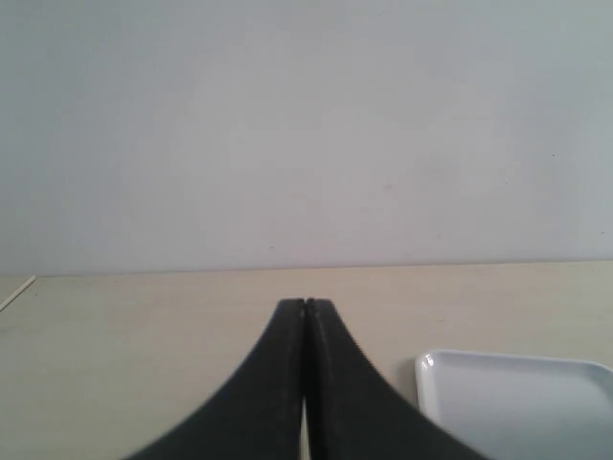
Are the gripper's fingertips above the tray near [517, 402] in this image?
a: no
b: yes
b
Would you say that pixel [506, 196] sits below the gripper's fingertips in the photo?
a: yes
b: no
b
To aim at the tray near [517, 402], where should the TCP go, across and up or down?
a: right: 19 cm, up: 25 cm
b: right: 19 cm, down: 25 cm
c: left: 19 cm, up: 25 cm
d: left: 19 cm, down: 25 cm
b
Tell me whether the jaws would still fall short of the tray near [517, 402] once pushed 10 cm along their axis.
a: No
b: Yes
b
